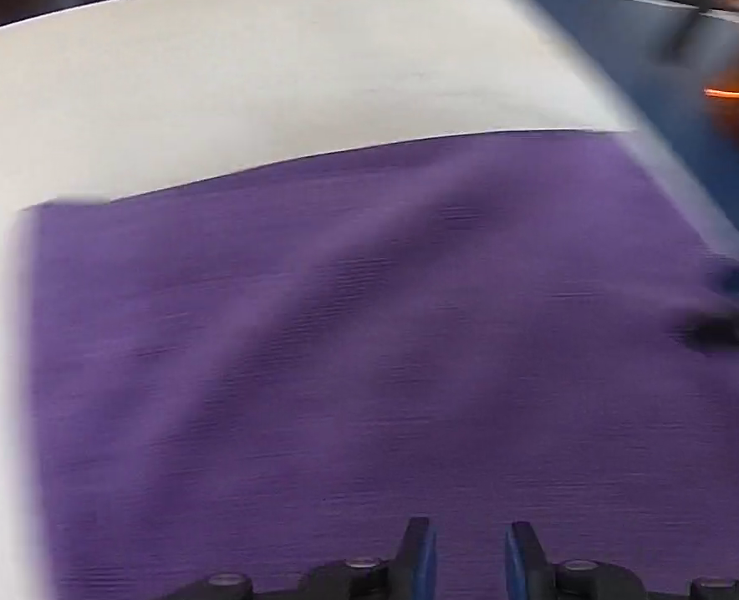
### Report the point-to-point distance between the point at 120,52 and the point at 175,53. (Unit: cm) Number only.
3.2

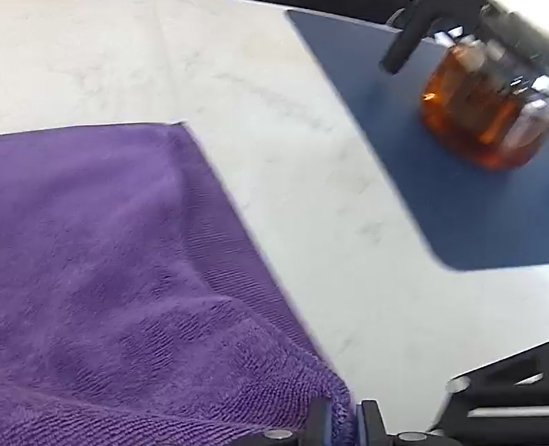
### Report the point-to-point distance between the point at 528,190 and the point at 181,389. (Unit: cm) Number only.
39.5

